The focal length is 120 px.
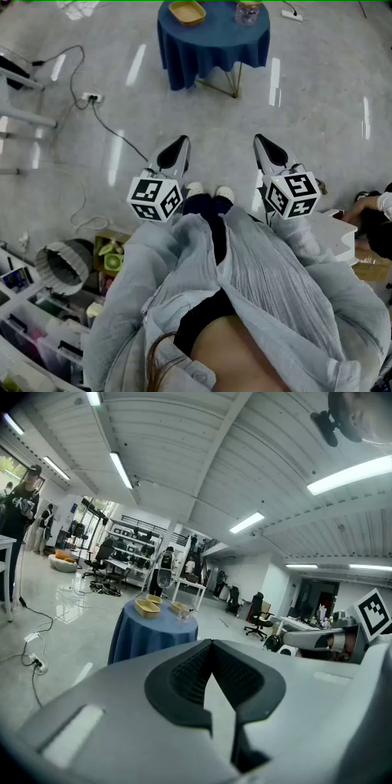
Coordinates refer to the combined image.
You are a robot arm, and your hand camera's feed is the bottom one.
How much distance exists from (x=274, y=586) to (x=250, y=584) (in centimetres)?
97.7

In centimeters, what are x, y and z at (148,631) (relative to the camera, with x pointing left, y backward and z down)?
(23.0, -53.3, 20.9)

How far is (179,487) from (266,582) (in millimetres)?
4025

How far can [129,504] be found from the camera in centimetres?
337.8

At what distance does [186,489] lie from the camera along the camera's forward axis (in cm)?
218.7

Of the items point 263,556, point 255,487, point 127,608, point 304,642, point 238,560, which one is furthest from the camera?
point 238,560

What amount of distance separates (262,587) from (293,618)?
2.097m

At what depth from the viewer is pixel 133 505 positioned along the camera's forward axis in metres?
3.393

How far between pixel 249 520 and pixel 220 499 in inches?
34.03

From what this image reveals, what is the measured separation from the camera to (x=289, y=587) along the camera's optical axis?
4.072m

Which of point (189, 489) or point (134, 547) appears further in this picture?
point (134, 547)

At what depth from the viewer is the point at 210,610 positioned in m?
3.932

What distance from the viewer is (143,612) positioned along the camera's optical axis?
2.021ft

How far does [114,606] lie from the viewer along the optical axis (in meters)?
1.922

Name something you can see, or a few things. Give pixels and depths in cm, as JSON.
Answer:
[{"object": "yellow containers", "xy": [148, 606], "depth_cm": 75.8}]

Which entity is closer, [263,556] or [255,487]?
[255,487]

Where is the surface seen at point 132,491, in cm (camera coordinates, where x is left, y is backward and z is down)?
(195.0, -259.4, -274.9)

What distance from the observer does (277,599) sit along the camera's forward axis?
13.091ft
